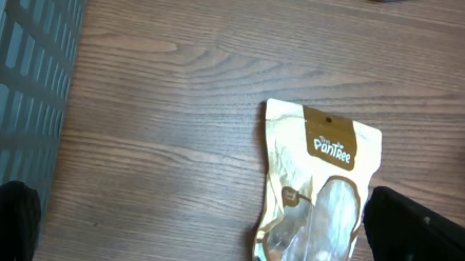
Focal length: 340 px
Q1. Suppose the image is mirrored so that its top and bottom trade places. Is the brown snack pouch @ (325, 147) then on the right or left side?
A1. right

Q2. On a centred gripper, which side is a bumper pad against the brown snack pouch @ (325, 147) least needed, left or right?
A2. left

